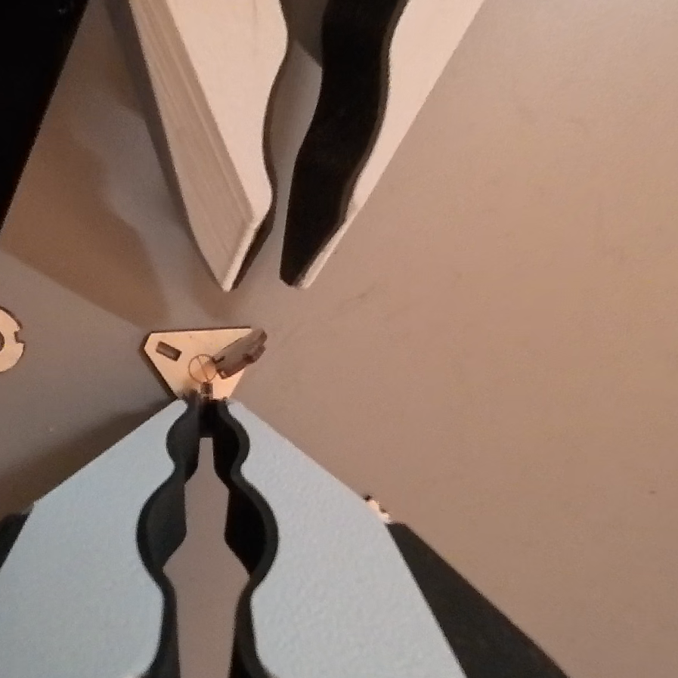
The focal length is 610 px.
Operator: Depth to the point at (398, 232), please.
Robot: 16.5 cm.
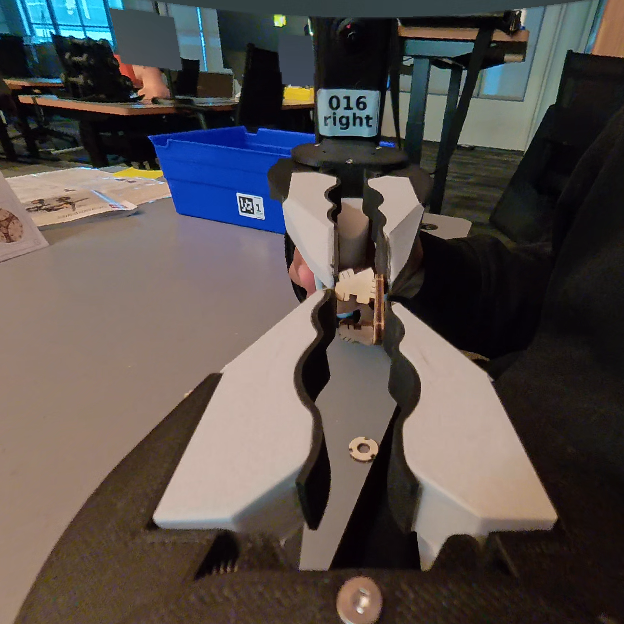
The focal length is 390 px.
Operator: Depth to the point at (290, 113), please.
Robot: 373.0 cm.
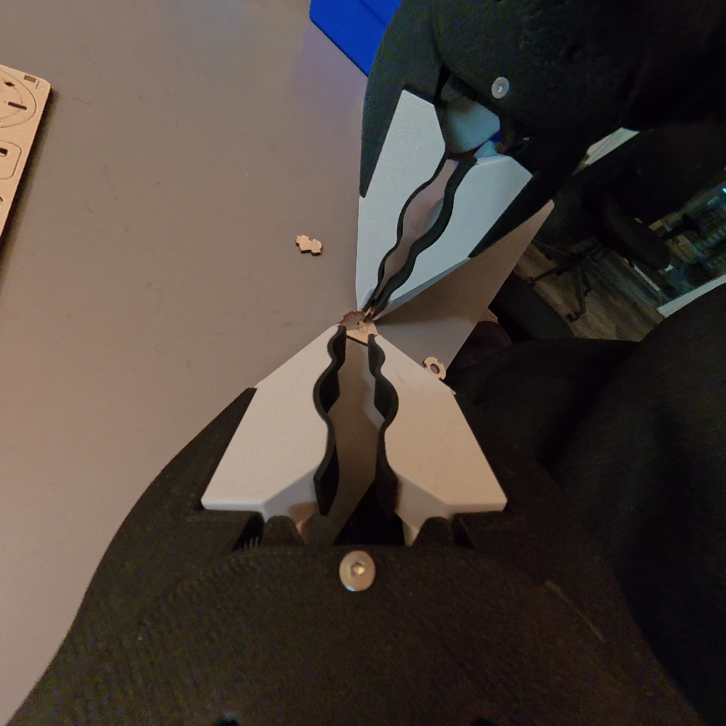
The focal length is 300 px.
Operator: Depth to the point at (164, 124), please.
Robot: 19.4 cm.
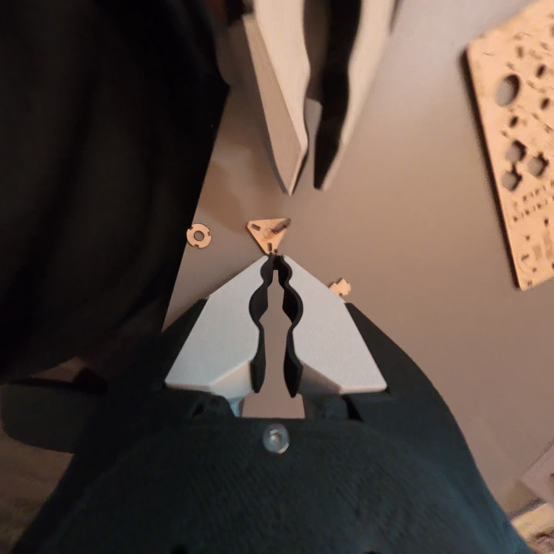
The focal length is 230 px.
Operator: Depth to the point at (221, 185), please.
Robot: 16.0 cm.
